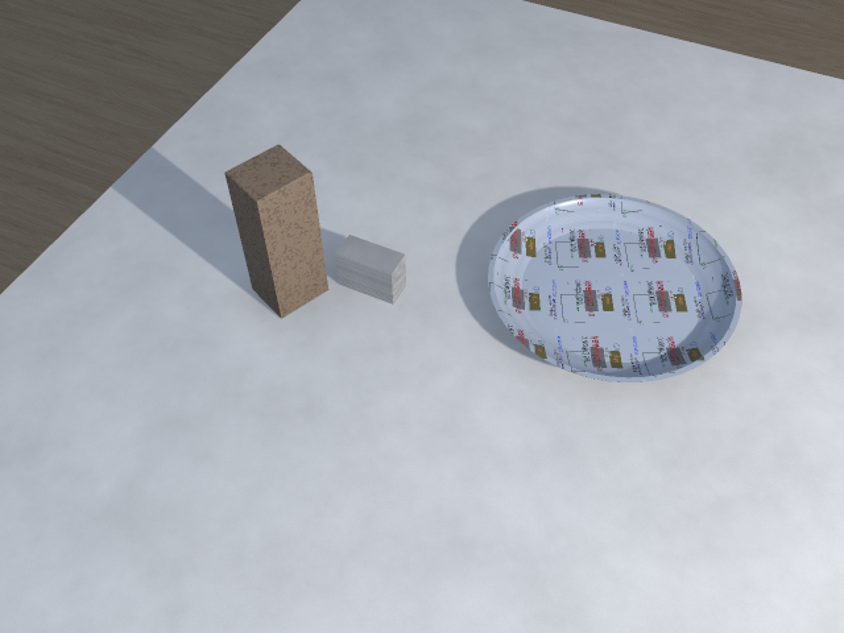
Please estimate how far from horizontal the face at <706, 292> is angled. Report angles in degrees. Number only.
21
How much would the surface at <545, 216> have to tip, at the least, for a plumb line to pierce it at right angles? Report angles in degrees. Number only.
35
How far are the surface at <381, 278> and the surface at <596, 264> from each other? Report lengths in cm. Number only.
16
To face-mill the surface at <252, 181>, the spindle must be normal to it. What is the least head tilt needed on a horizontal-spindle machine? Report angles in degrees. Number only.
90
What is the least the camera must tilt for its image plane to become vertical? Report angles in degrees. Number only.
51
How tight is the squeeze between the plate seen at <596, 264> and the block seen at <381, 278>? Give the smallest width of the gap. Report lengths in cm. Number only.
6
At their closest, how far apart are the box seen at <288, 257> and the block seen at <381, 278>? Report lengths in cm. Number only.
1
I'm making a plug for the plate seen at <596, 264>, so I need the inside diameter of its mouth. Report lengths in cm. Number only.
17
